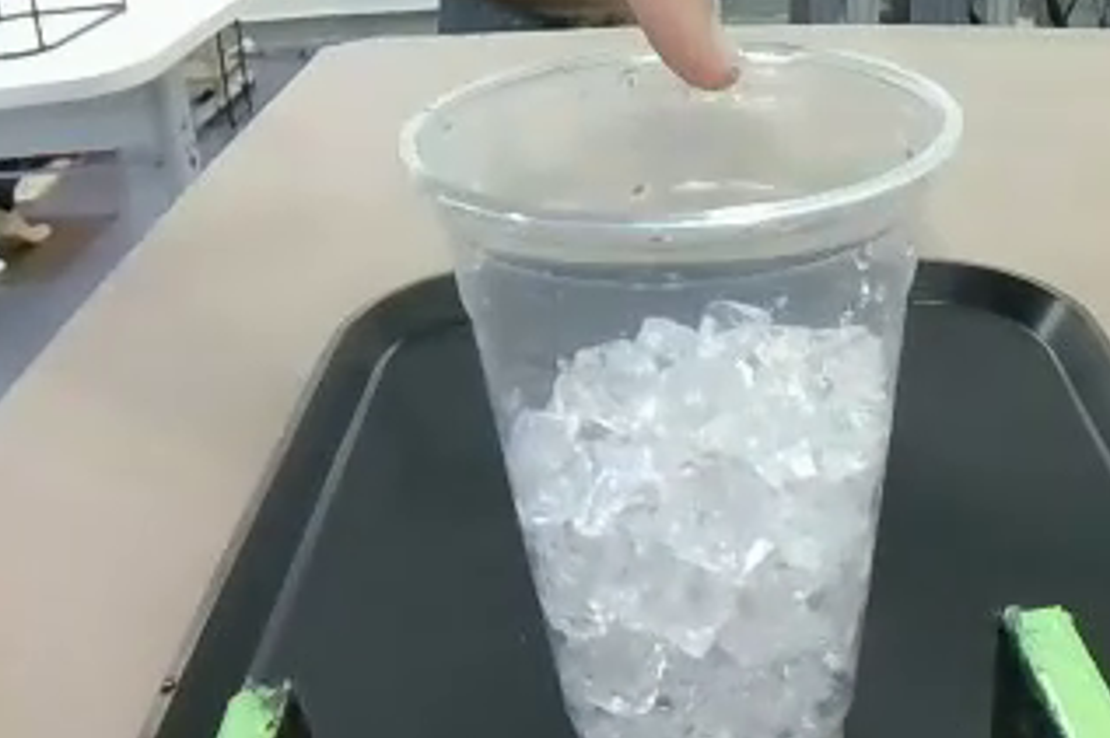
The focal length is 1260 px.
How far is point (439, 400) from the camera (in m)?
0.418
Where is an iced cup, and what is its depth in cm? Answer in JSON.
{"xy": [684, 267], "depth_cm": 17.8}
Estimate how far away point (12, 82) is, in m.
0.775
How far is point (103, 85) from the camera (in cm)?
77.7
